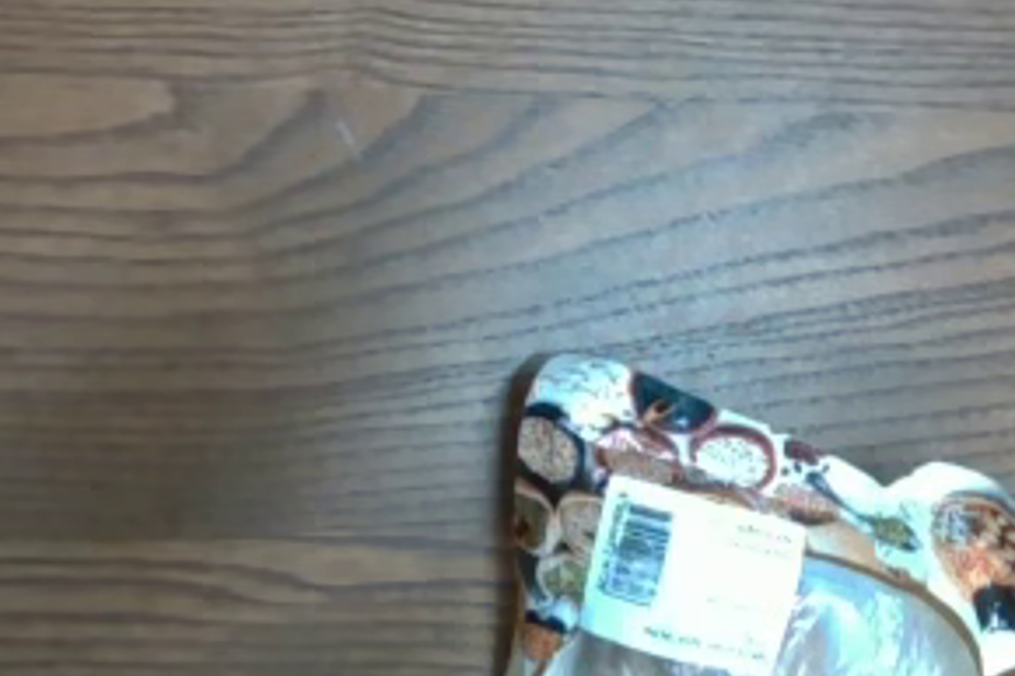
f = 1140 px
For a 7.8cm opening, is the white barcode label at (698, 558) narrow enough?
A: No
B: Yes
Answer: B
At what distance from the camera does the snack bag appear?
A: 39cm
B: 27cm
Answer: B
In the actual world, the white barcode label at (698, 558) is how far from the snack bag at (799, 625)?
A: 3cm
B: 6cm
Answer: A
